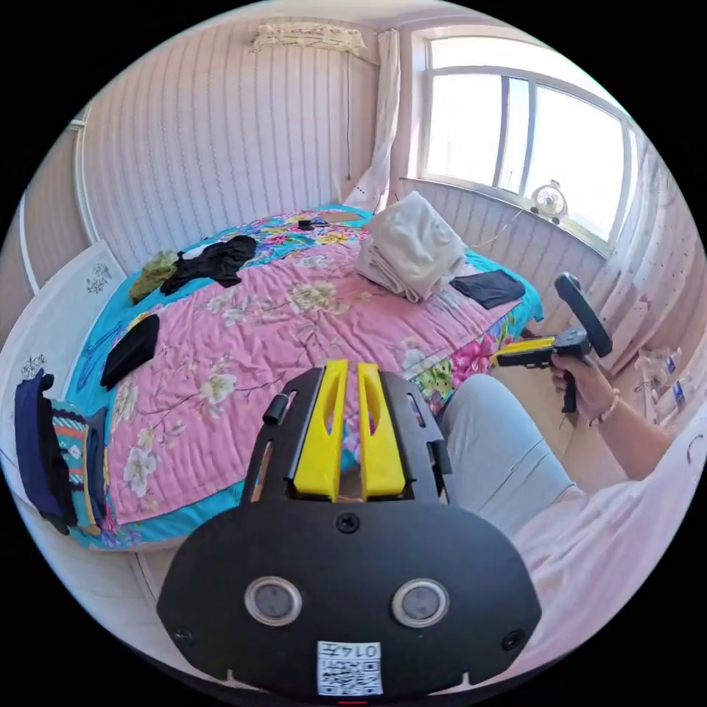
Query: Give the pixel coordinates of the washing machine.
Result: washing machine not visible
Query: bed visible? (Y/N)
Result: Y
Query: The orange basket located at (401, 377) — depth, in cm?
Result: not in view
